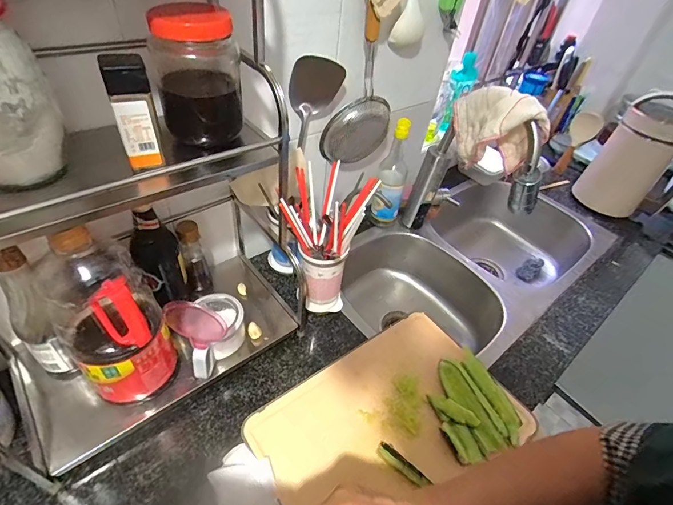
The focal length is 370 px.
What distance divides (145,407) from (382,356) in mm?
382

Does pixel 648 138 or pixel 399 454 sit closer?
pixel 399 454

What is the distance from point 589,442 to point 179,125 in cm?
53.8

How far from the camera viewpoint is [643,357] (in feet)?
4.056

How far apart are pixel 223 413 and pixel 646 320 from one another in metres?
1.302

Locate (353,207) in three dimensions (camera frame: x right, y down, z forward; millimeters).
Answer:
(30, -77, 631)

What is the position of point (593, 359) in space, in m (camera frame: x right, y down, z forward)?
(0.930, 0.388, 1.336)

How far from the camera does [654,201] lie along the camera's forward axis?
1.141m

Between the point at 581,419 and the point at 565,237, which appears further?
the point at 581,419

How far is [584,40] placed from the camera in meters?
1.255

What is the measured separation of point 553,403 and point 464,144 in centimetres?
147.3

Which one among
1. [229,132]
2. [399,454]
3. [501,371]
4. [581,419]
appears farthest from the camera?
[581,419]

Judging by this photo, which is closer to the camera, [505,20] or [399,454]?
[399,454]

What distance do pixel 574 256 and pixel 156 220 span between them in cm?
110.3

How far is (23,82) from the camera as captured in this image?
0.314 meters

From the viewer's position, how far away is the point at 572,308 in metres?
0.814

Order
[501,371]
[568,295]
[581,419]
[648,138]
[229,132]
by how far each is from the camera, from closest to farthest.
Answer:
[229,132] < [501,371] < [568,295] < [648,138] < [581,419]

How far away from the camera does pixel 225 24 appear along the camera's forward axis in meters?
0.396

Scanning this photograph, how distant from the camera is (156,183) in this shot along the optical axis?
0.426m

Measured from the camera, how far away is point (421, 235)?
925mm

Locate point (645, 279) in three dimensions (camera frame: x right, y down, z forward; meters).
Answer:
(0.918, 0.079, 1.097)

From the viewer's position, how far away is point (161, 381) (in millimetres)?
520

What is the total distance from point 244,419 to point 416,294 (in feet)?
1.823
